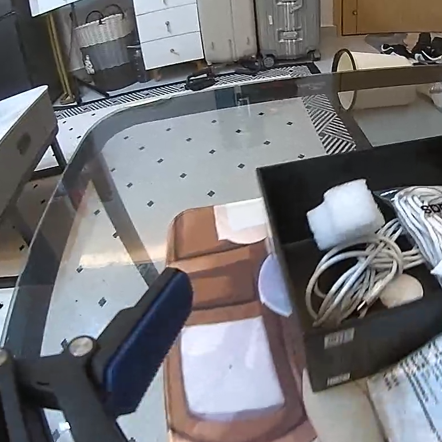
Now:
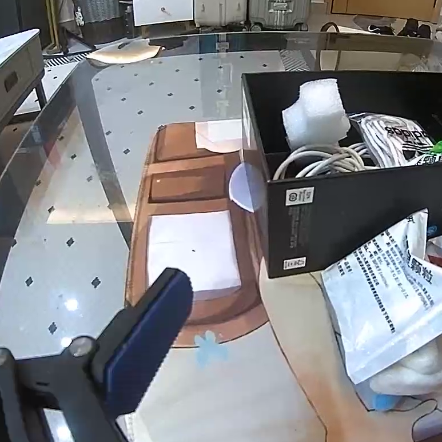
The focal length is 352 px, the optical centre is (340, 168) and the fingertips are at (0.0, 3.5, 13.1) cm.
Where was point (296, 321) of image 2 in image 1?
[345, 434]
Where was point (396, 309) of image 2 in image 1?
out of view
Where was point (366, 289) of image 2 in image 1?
[415, 405]
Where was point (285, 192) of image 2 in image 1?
[323, 337]
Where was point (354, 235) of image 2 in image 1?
[399, 344]
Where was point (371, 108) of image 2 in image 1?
[403, 181]
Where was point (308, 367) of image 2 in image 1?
out of view
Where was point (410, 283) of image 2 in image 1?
out of view
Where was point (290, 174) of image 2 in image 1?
[323, 287]
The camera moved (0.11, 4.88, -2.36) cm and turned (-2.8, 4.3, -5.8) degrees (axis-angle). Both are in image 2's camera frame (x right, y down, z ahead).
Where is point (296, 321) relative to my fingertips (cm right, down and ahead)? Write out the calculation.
In image 1: (345, 434)
Lens distortion: too large to triangulate
Estimated depth ≈ 17.4 cm
Right of the camera ≈ -2.4 cm
Down from the camera ≈ 8.1 cm
Offset = (right, down, depth) - fingertips = (-2.4, 8.1, 17.4) - (0.0, 3.5, 13.1) = (-2.4, 4.6, 4.3) cm
Would the fingertips close on that exact spot? no
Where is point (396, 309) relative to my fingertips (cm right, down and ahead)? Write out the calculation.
In image 1: out of view, so can't triangulate
Estimated depth ≈ 15.0 cm
Right of the camera ≈ 2.5 cm
Down from the camera ≈ 6.4 cm
Offset = (right, down, depth) - fingertips = (2.5, 6.4, 15.0) - (0.0, 3.5, 13.1) = (2.5, 2.9, 1.9) cm
Would the fingertips close on that exact spot? no
